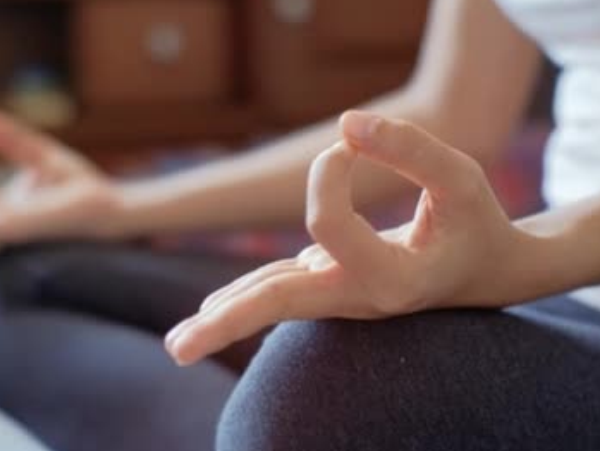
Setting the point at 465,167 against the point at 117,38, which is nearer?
the point at 465,167

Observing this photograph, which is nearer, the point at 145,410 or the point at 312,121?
the point at 145,410

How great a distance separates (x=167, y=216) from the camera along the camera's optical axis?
1101 mm

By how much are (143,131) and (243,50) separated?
0.22 metres

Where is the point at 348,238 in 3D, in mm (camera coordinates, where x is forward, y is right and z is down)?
(593, 18, 5)

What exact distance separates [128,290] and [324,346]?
409mm

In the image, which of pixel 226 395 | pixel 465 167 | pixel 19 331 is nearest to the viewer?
pixel 465 167

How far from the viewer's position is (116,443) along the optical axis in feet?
2.90

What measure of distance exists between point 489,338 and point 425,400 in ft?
0.13

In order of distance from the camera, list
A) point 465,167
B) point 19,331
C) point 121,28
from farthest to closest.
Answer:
1. point 121,28
2. point 19,331
3. point 465,167

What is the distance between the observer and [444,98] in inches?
42.5

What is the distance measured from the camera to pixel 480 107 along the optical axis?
3.56ft

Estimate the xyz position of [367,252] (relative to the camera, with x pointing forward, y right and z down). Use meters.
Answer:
(0.60, 0.03, 0.01)

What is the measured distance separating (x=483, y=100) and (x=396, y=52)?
1.22 meters

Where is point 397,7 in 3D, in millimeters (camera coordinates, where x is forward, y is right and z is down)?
(2292, 144, -320)

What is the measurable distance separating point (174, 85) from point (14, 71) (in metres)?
0.27

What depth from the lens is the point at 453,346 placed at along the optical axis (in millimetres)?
635

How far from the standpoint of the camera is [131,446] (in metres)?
0.86

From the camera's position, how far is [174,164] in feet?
6.32

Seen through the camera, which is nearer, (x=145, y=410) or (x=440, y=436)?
(x=440, y=436)

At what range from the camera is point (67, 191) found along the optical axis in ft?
3.61

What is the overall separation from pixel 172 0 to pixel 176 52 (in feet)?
0.24

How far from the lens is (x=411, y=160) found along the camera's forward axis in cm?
59
